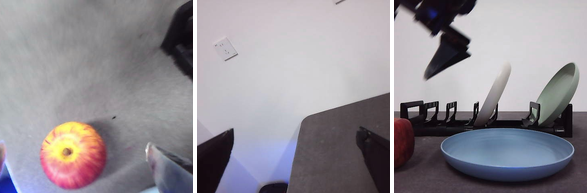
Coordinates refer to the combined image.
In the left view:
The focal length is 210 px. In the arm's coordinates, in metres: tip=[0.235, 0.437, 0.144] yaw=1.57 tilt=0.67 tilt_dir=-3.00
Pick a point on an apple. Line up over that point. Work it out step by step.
Apple: at (73, 154)
Spot straight below the gripper: (84, 155)
Gap right in the image ≈ -0.010 m
Gap up in the image ≈ 0.001 m
Image right, in the arm's axes = (cos(yaw), sin(yaw)) = (cos(1.57), sin(1.57)) = (0.001, 1.000)
Image up, in the arm's axes = (-sin(yaw), cos(yaw)) = (-1.000, 0.001)
Move = gap right · image right + gap up · image up = -0.010 · (0.001, 1.000) + 0.001 · (-1.000, 0.001) = (-0.001, -0.010) m
Goal = tip + move = (0.235, 0.437) + (-0.001, -0.010) = (0.234, 0.427) m
Distance to move = √((-0.001)² + (-0.010)²) = 0.010 m
Lined up before the move (within 0.02 m)? 0.010 < 0.02, so yes
